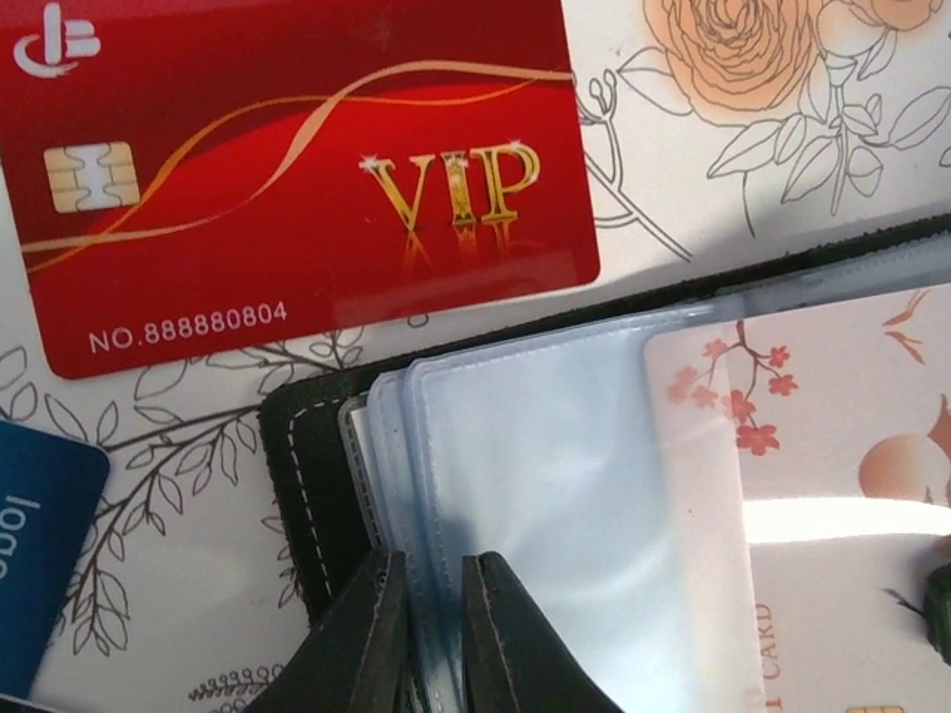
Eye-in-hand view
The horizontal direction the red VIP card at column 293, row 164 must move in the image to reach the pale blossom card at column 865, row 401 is right.
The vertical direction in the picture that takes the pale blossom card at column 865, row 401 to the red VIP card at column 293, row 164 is up.
